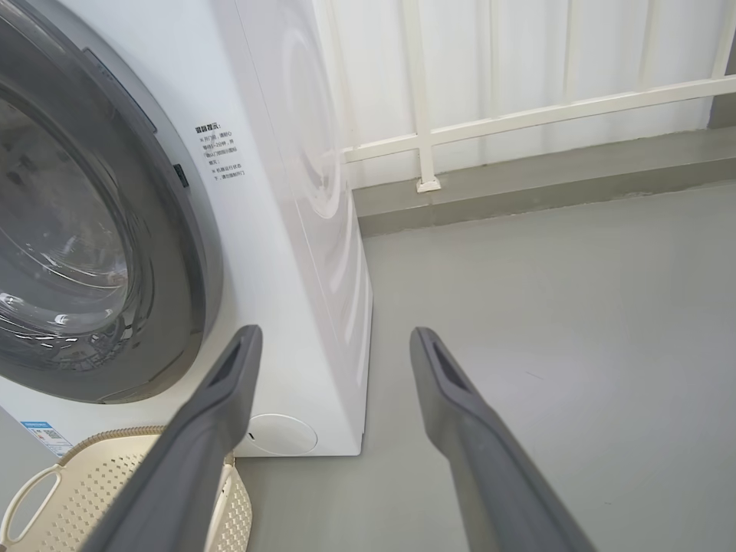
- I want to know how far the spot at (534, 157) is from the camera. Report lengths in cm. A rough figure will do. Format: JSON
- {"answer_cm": 114}
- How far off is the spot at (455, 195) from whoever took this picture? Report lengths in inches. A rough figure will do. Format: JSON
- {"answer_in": 41}
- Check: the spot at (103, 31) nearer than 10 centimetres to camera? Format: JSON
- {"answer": false}
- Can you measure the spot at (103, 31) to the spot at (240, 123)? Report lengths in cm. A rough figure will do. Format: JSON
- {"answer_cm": 12}
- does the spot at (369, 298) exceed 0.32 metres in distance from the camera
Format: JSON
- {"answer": true}
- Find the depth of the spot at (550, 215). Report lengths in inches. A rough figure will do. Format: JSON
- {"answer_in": 39}
